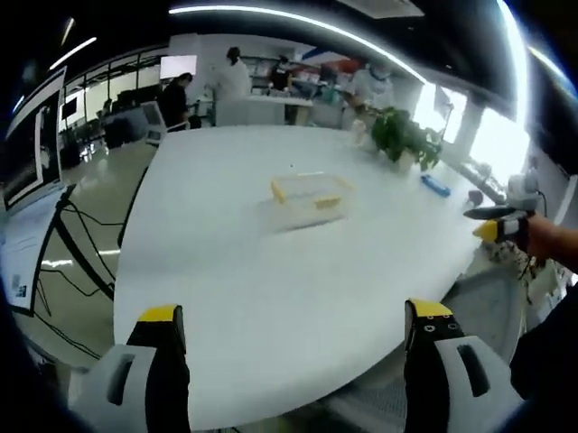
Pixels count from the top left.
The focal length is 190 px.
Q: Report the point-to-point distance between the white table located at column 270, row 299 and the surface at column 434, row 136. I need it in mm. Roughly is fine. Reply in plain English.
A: Straight line: 978 mm.
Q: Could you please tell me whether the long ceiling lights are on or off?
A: They are on.
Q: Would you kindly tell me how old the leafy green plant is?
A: I'm sorry, but the plant's age can't be told from the photo.
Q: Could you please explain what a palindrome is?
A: A palindrome is a word or phrase that reads the same forwards and backwards, such as "level".
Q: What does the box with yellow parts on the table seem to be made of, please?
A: Clear plastic
